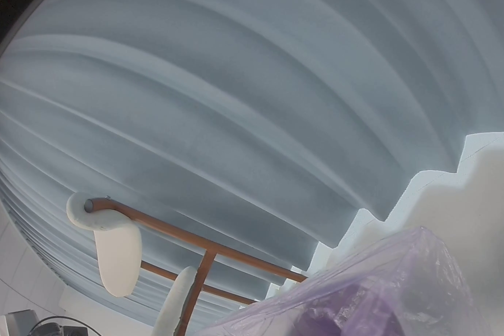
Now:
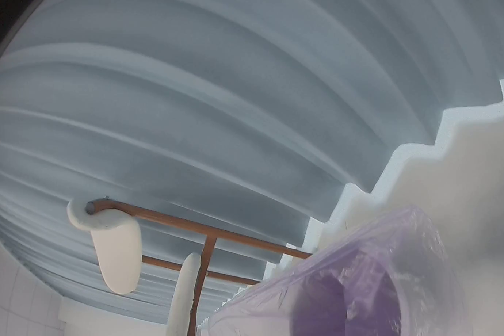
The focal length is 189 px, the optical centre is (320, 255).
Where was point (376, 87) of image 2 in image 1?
[396, 105]
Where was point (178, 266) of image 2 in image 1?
[174, 276]
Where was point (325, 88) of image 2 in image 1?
[342, 105]
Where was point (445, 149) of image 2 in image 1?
[467, 177]
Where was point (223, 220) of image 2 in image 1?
[227, 235]
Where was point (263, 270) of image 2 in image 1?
[266, 291]
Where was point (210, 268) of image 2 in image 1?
[207, 282]
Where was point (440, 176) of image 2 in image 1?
[461, 206]
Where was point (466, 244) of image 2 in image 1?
[488, 283]
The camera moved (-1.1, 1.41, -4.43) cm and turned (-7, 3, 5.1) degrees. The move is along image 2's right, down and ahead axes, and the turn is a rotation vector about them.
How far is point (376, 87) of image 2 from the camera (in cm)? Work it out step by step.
In image 1: (396, 105)
Lens distortion: too large to triangulate
Depth by eye ~ 31.0 cm
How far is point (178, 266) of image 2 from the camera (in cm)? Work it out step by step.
In image 1: (174, 276)
Lens distortion: too large to triangulate
Depth by eye ~ 62.7 cm
